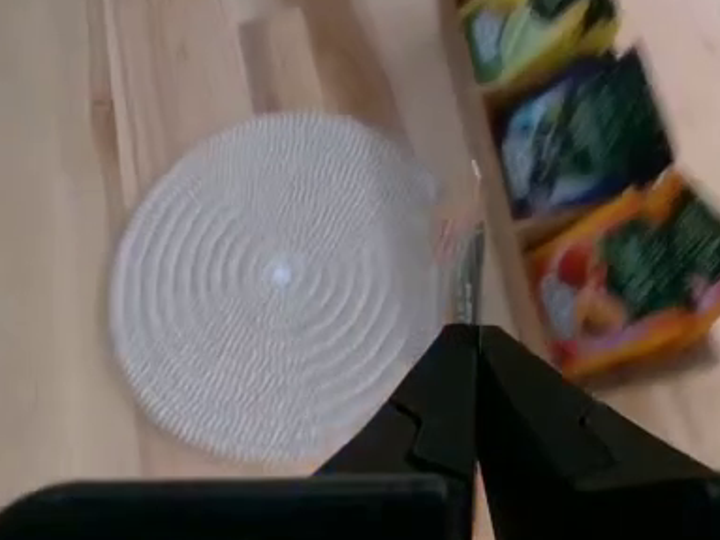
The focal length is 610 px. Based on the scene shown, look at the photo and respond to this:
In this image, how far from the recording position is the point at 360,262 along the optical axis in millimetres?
338

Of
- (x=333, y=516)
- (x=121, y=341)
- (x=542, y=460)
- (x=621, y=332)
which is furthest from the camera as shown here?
(x=121, y=341)

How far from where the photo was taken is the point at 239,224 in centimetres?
35.7

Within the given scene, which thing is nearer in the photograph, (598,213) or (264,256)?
(598,213)

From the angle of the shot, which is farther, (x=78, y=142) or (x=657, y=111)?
(x=78, y=142)

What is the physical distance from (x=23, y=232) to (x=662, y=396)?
0.374m

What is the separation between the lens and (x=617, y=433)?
2.53 inches

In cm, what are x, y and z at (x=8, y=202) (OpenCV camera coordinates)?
(-21.5, -4.2, 39.4)

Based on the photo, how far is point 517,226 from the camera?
285 millimetres

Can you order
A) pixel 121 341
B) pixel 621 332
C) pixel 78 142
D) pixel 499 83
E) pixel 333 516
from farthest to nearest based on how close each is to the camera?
1. pixel 78 142
2. pixel 121 341
3. pixel 499 83
4. pixel 621 332
5. pixel 333 516

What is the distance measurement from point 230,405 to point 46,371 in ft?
0.363

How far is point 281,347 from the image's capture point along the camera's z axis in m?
0.331

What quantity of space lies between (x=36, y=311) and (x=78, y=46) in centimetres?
18.3

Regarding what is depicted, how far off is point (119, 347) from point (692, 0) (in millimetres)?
396

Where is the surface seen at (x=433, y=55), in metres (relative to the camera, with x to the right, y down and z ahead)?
(0.046, -0.134, 0.373)

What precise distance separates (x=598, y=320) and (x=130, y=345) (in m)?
0.246

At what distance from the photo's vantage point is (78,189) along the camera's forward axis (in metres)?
0.389

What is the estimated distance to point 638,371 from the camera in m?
0.297

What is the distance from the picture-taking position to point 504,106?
0.310m

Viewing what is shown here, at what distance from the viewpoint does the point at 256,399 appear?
0.325 m

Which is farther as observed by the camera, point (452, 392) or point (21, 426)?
point (21, 426)

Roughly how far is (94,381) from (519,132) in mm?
264

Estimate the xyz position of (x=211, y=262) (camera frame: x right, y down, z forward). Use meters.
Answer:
(-0.083, -0.005, 0.354)
